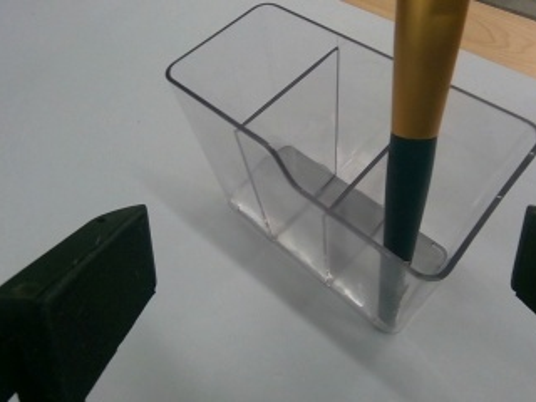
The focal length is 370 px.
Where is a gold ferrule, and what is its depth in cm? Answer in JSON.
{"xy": [429, 20], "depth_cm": 10.5}
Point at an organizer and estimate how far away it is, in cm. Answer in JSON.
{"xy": [293, 144], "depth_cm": 18.5}
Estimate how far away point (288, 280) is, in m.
0.201
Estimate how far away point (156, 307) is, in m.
0.199
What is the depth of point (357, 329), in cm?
18.5
